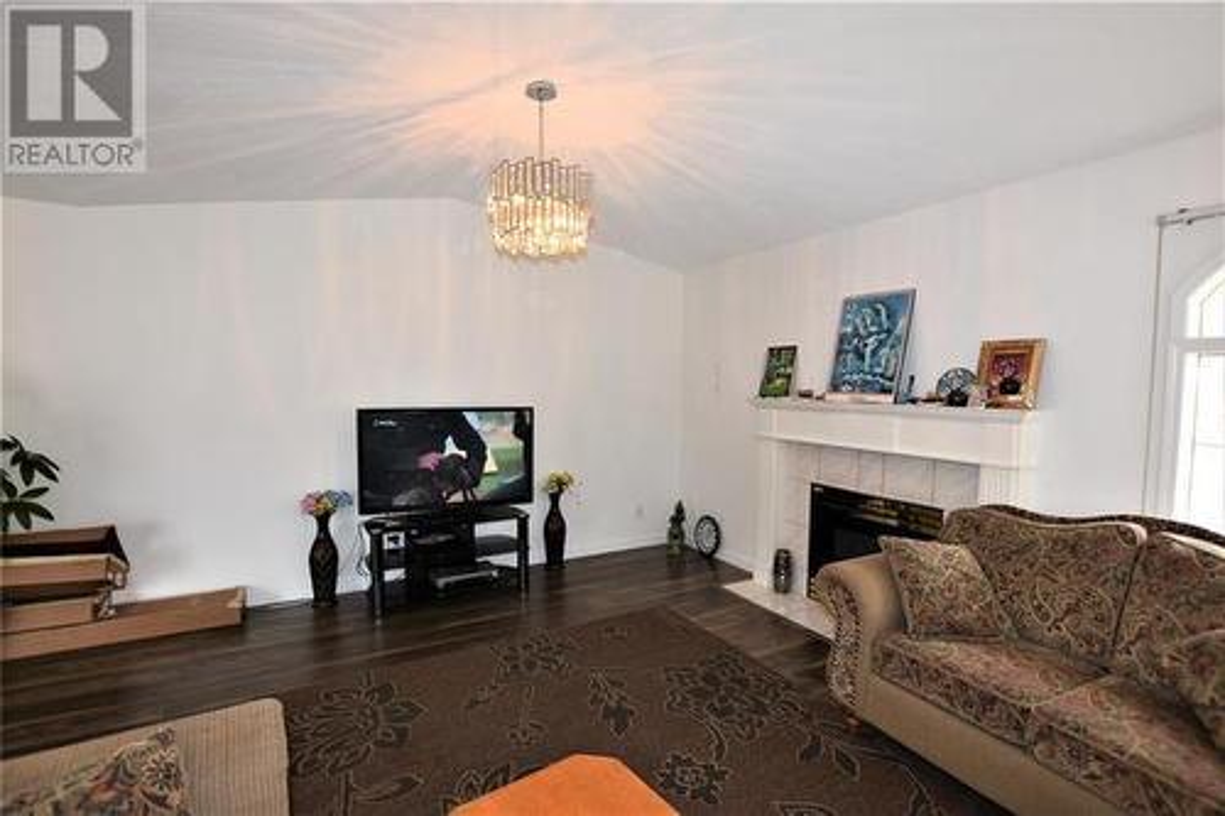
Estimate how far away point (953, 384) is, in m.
3.305
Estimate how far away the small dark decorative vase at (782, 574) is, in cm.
433.4
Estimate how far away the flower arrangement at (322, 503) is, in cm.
403.5
